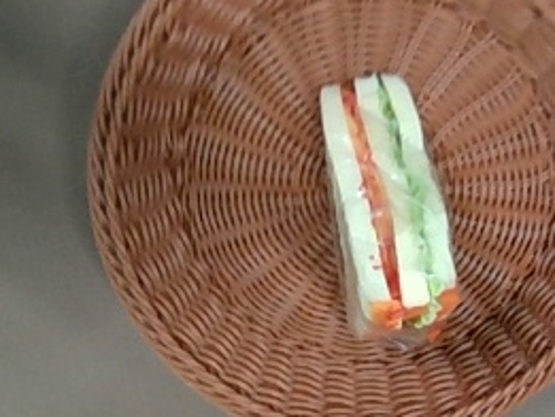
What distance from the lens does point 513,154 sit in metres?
0.457

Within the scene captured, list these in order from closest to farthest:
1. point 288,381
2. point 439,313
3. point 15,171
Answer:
point 439,313 < point 288,381 < point 15,171

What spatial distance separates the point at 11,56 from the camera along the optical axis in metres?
0.518

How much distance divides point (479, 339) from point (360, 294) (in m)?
0.132

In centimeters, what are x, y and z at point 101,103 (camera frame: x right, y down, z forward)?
(-9.1, -5.5, 45.2)

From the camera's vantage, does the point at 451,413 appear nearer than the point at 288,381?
Yes

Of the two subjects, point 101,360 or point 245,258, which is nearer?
point 245,258

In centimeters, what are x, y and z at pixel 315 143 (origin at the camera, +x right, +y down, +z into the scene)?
(2.3, -3.7, 47.8)

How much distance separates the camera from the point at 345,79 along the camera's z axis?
0.471 metres

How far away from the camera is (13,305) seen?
552 millimetres

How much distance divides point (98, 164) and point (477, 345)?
0.236 metres

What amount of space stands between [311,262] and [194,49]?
0.136 metres

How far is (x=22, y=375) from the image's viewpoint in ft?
1.842

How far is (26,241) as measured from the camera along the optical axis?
541 mm

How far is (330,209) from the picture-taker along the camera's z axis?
1.556ft

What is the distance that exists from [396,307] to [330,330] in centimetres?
13.0

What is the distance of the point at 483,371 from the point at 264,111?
7.67 inches

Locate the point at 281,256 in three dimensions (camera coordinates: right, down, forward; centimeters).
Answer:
(0.4, 2.8, 49.0)

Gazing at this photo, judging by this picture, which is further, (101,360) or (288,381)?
(101,360)

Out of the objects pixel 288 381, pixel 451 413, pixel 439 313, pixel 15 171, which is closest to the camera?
pixel 439 313

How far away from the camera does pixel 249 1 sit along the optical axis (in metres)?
0.458

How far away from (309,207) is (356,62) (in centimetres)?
8.7

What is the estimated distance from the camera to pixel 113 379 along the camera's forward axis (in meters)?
0.549
